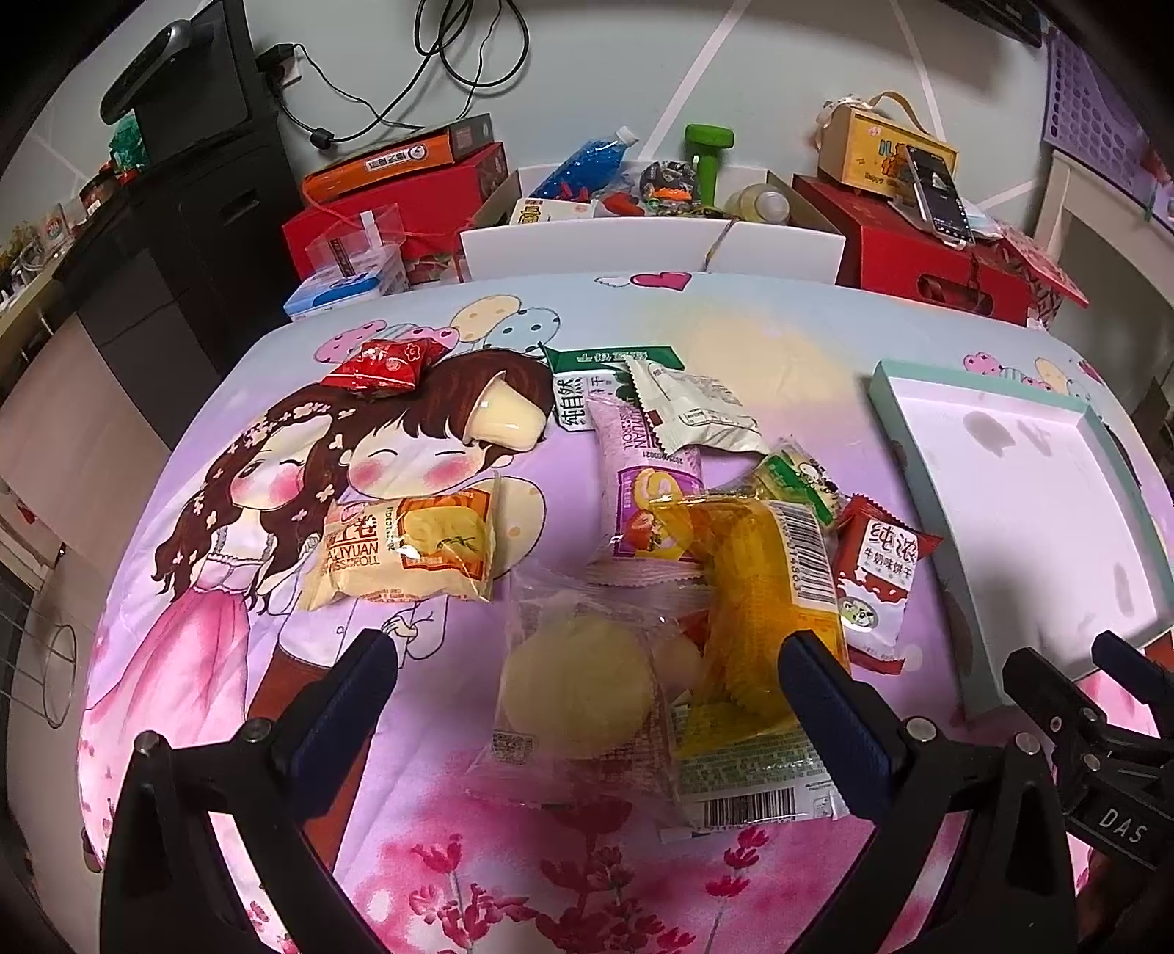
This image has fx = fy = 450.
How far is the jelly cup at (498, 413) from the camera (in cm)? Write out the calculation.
True span ≈ 4.2 cm
Opposite edges: (476, 402), (541, 434)
Span in the image = sqrt((541 - 476)^2 + (434 - 402)^2) = 72 px
Depth = focal length * true span / span in the image = 450 * 4.2 / 72 = 26.2 cm
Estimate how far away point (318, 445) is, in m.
0.267
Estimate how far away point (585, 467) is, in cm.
24.7
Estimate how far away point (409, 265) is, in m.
0.539
